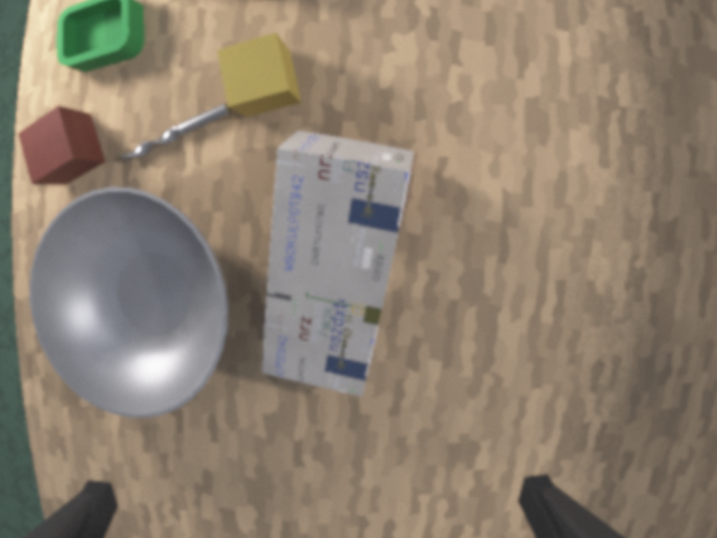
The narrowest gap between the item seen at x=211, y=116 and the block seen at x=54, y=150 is 2.4 cm.
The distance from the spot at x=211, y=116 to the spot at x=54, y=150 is 13.9 cm.
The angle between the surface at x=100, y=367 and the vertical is 33°.
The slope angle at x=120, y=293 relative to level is 4°.
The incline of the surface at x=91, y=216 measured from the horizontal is 63°.
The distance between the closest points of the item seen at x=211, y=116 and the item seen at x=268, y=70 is 1.1 cm.
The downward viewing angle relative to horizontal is 82°.
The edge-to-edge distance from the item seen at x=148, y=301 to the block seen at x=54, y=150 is 3.9 cm.
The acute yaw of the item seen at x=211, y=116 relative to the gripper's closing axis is 19°.
